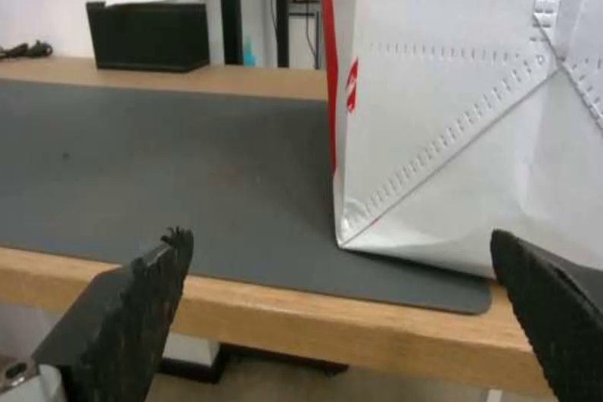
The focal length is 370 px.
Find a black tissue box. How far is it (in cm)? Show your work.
Location: (148, 34)
Opposite edges: (91, 37), (207, 37)
Span in the image = 207 − 91 = 116 px
Real span ≈ 23.1 cm
Distance from the camera = focal length × real span ÷ span in the image = 370 × 23.1 ÷ 116 = 73.7 cm
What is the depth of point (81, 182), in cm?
35.9
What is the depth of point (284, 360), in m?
1.297
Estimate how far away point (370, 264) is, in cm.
27.2
